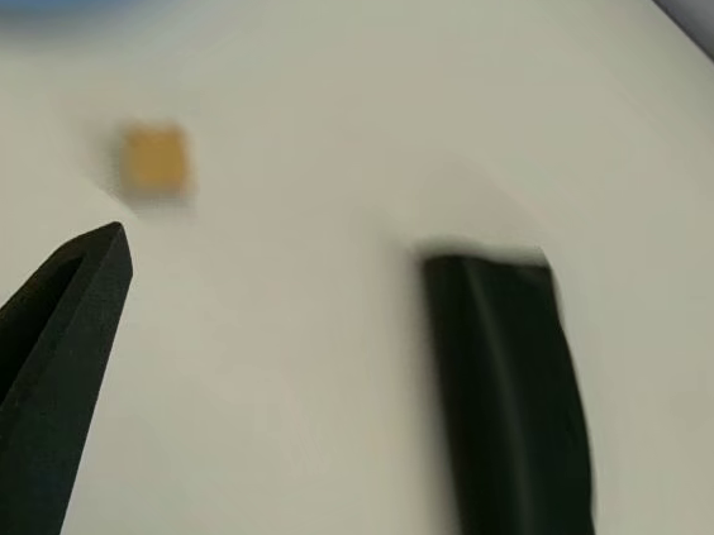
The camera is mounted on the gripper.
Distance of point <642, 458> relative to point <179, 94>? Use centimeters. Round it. About 31cm.
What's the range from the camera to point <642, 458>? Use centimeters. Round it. About 44cm.
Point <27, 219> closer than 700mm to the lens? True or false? True.
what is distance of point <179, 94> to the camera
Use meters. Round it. About 0.39m.
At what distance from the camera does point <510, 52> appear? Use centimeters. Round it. About 47cm.
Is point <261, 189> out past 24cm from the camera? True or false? True.
